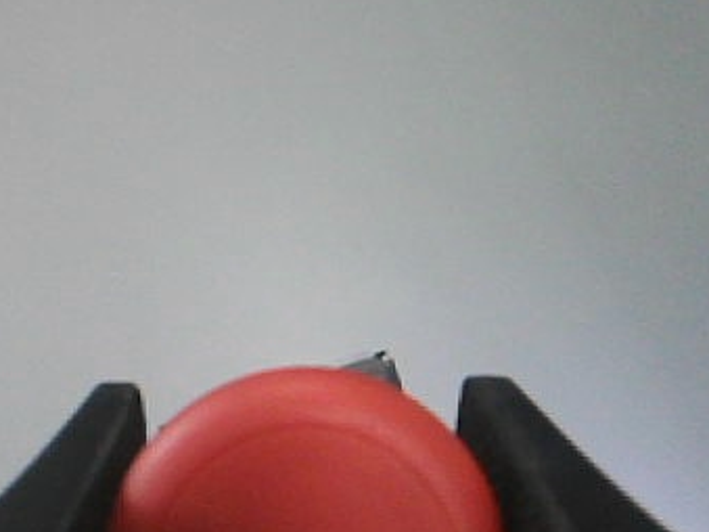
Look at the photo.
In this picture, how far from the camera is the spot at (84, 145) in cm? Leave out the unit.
135

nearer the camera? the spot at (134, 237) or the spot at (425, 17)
spot at (134, 237)

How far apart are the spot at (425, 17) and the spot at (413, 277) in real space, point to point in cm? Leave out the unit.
43

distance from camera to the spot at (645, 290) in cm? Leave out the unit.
125

